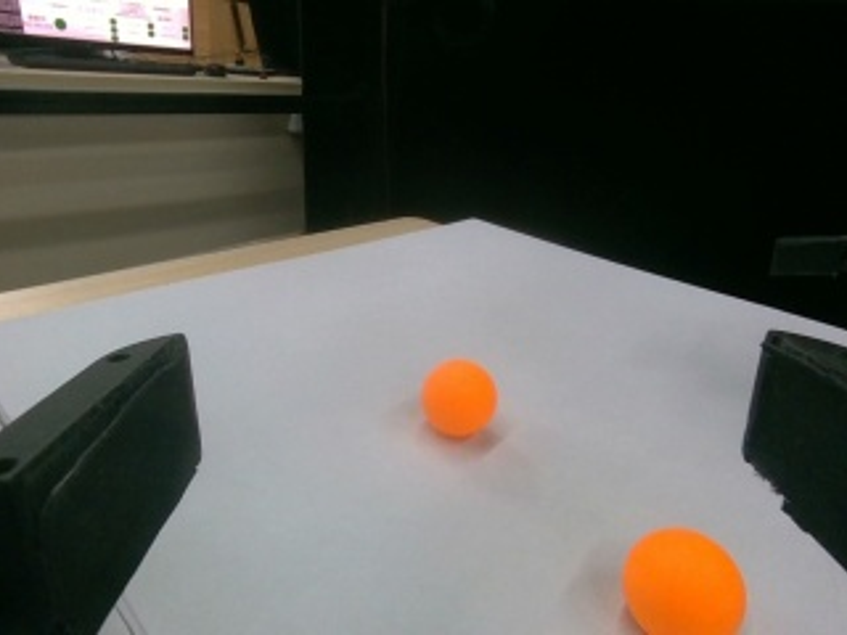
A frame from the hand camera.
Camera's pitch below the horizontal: 25 deg
